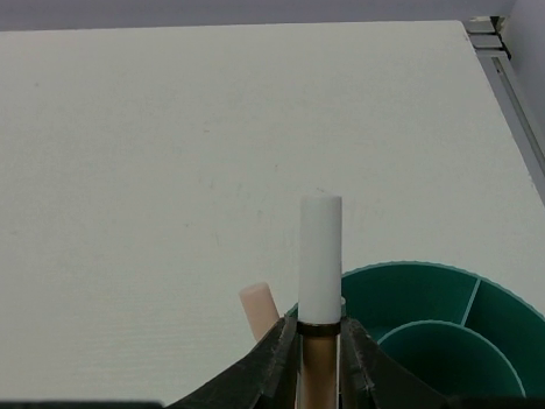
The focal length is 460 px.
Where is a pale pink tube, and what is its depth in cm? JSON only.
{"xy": [257, 310], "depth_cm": 18.4}
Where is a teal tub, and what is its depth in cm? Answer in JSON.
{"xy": [497, 324], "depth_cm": 22.6}
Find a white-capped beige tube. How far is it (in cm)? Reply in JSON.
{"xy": [320, 371], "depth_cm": 14.0}
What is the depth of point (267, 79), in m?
0.441
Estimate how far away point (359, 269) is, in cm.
21.9
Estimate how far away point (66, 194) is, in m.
0.360
